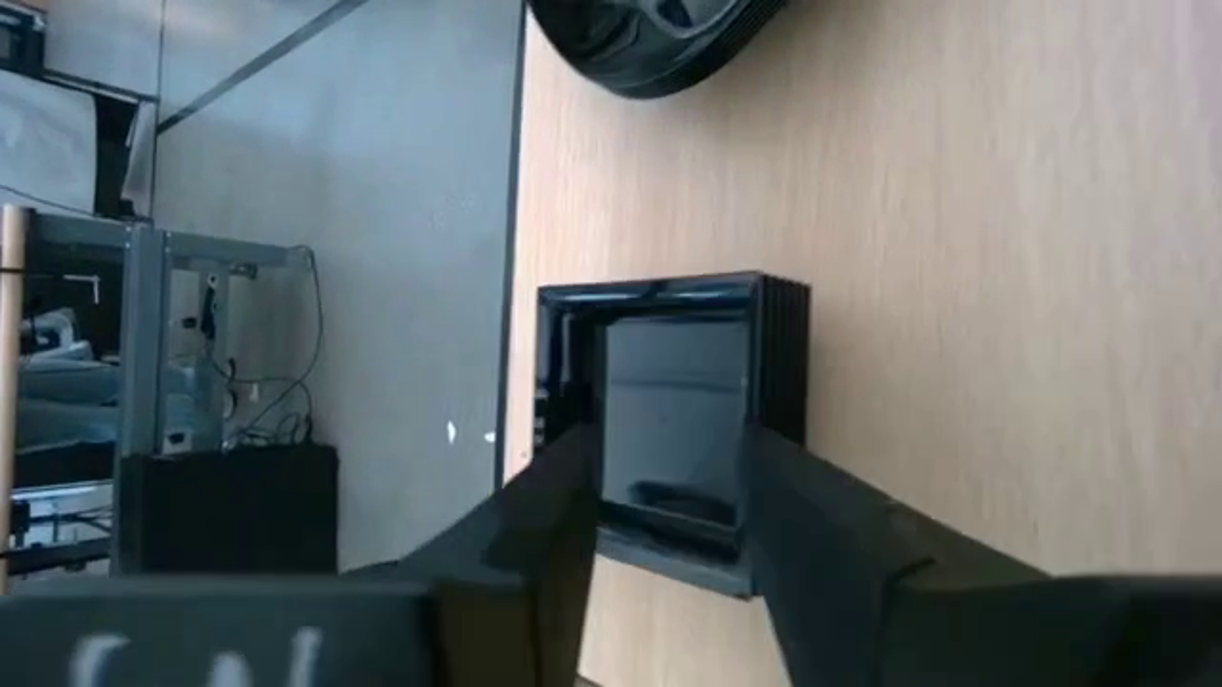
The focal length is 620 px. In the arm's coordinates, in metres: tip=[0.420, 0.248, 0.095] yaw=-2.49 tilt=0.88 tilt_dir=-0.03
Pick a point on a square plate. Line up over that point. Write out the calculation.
Square plate: pixel (673, 424)
Where the gripper would land: (727, 456)
Offset right in the image ~ -0.012 m
Offset up in the image ~ 0.007 m
Image right, in the arm's axes = (cos(yaw), sin(yaw)) = (cos(-2.49), sin(-2.49)) = (-0.795, -0.606)
Image up, in the arm's axes = (-sin(yaw), cos(yaw)) = (0.606, -0.795)
Move = offset right * image right + offset up * image up = -0.012 * (-0.795, -0.606) + 0.007 * (0.606, -0.795) = (0.014, 0.002) m
New position = tip + move = (0.420, 0.248) + (0.014, 0.002) = (0.434, 0.250) m
Length of the move = sqrt(0.014**2 + 0.002**2) = 0.014 m
Lined up before the move (within 0.02 m)? 0.014 < 0.02, so yes
